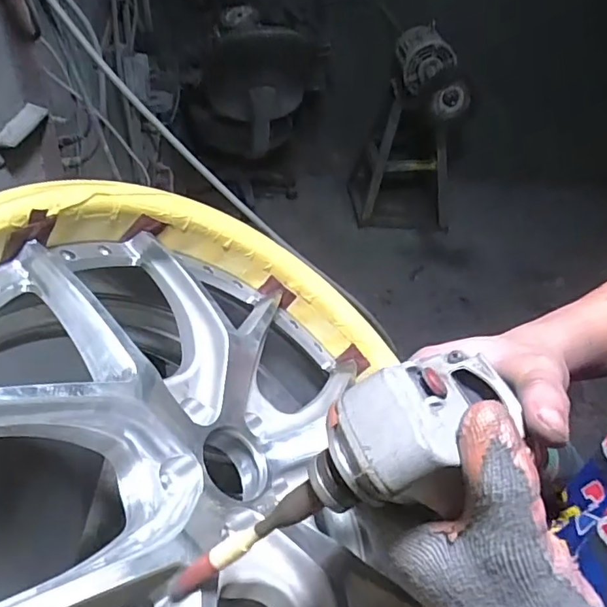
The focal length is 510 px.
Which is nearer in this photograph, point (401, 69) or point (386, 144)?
point (401, 69)

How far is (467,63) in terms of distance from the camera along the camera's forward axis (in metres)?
1.609

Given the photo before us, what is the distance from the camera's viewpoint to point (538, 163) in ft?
6.279

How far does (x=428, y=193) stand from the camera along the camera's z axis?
206.0 cm

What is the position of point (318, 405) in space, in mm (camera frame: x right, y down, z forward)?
(14, 97, 493)

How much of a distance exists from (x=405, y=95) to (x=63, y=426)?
1.774 m

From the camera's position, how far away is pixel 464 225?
203.0 centimetres

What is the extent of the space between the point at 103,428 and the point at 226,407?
0.380 ft

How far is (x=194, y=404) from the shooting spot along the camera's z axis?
42.5cm

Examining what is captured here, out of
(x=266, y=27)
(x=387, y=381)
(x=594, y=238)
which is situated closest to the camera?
(x=387, y=381)

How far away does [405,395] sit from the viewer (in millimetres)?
231

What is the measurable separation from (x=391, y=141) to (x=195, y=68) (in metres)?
0.768

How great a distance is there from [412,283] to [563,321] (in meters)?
1.626

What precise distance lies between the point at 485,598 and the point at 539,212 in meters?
2.032

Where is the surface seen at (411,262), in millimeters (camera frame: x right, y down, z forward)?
(412, -158, 1991)

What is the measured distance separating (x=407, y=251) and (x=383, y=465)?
1.856m

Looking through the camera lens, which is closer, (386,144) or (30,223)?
(30,223)

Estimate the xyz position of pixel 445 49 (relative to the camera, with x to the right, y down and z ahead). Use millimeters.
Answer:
(456, -819, 1667)

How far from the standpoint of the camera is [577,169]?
6.441 feet

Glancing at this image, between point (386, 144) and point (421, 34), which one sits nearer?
point (421, 34)

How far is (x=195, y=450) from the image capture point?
386mm

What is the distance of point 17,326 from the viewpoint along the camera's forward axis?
486mm

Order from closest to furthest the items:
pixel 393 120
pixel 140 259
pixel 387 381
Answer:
pixel 387 381, pixel 140 259, pixel 393 120
